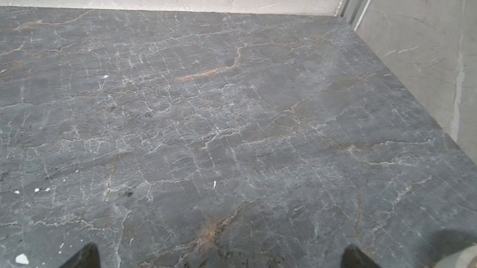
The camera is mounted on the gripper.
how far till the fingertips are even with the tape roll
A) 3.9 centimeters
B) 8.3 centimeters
A) 3.9 centimeters
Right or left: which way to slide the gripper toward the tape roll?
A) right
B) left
A) right
